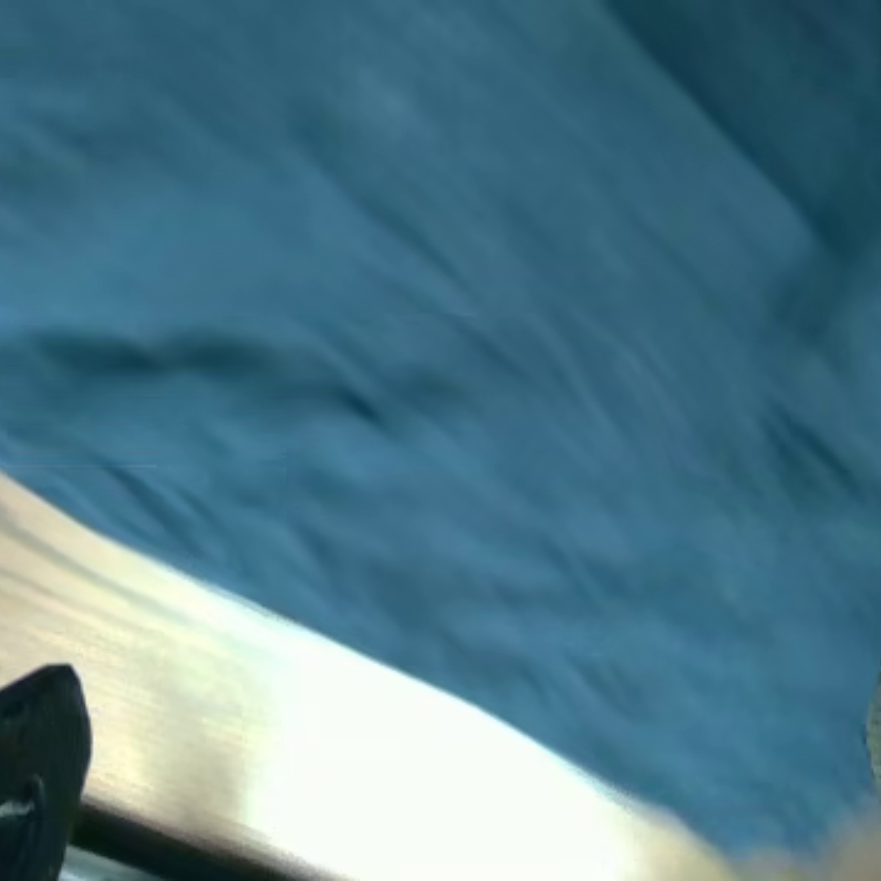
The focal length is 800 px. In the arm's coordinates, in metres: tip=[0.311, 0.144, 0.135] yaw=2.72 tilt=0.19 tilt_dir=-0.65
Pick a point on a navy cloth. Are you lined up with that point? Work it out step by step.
Navy cloth: pixel (642, 343)
Going straight down, the gripper lands at: (569, 368)
Offset right in the image ≈ 0.019 m
Offset up in the image ≈ 0.009 m
Image right, in the arm's axes = (cos(yaw), sin(yaw)) = (cos(2.72), sin(2.72)) = (-0.912, 0.409)
Image up, in the arm's axes = (-sin(yaw), cos(yaw)) = (-0.409, -0.912)
Move = offset right × image right + offset up × image up = 0.019 × (-0.912, 0.409) + 0.009 × (-0.409, -0.912) = (-0.021, 0.000) m
Goal = tip + move = (0.311, 0.144) + (-0.021, 0.000) = (0.290, 0.144) m
Distance to move = √((-0.021)² + 0.000²) = 0.021 m
Lined up (within 0.02 m)? 0.021 ≥ 0.02, so no
